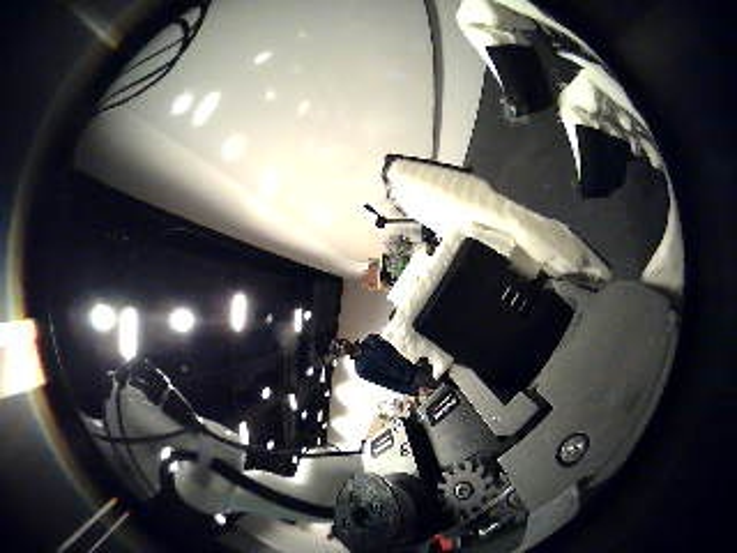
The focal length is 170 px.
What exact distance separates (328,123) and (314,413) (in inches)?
302.49

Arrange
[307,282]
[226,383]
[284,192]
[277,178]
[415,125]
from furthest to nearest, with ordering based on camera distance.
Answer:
[307,282]
[226,383]
[284,192]
[277,178]
[415,125]

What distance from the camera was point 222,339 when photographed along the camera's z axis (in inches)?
109.14

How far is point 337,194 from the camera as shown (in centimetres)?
121.2

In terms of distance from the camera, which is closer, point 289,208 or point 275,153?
point 275,153

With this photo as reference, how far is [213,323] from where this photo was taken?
261.8 centimetres

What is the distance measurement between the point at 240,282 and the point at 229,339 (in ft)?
4.184

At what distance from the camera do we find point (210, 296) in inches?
103.03

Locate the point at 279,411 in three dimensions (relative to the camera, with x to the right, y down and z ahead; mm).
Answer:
(-2523, 4052, 3879)

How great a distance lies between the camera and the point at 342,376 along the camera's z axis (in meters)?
6.307

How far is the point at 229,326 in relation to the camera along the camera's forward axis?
2973 millimetres

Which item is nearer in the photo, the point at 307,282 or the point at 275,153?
the point at 275,153

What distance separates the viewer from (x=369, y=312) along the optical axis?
23.082 feet

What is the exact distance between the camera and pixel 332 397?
617.9cm

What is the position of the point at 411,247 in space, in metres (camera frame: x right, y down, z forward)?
(0.435, -0.243, 1.653)

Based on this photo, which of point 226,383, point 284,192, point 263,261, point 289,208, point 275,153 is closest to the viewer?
point 275,153

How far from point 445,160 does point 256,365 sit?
5.057 m

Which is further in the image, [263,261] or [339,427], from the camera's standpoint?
[339,427]

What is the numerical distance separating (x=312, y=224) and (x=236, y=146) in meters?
1.183

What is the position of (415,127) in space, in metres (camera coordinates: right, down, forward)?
(0.204, -0.597, 0.570)

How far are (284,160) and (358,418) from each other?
26.164 feet

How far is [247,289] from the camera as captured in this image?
137.37 inches

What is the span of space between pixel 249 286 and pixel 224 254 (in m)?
0.956
